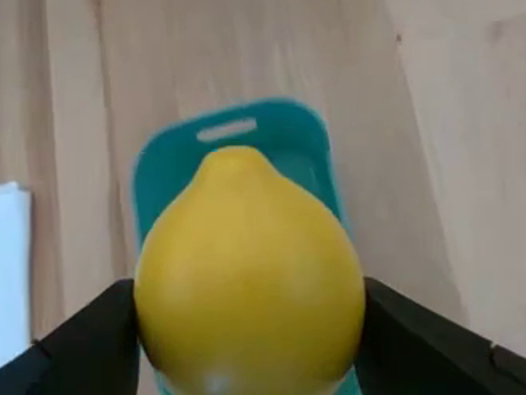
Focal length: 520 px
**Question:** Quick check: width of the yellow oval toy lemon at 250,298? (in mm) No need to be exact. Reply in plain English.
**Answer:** It measures about 42 millimeters.

